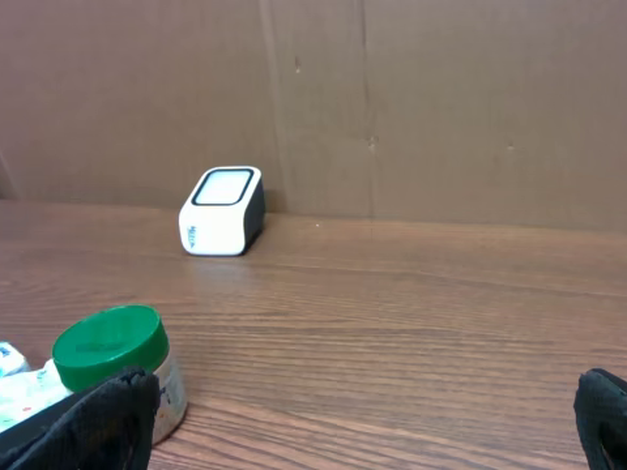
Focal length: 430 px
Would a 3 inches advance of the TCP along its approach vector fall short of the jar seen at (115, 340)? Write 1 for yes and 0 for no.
1
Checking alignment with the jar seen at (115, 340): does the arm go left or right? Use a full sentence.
With the gripper as reference, the jar seen at (115, 340) sits to the left.
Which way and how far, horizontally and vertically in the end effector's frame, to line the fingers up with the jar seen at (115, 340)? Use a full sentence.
The alignment correction needed for the jar seen at (115, 340) in the end effector's frame is 6.8 inches left and 4.3 inches down.
